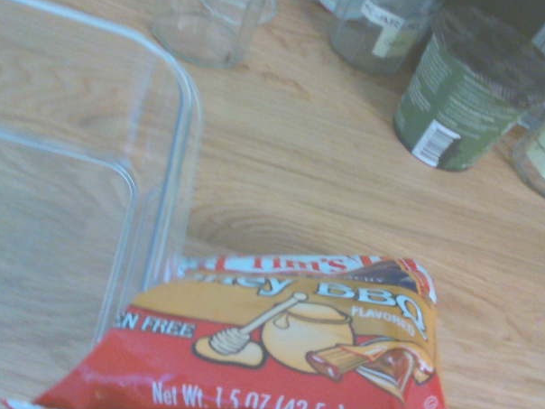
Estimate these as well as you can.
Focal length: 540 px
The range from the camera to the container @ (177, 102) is 0.356 metres.
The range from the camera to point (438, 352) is 0.306 metres.
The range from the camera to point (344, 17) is 0.432 metres.
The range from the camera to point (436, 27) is 0.362 metres.
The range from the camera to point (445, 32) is 0.361 metres.
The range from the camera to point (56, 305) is 0.254 metres.
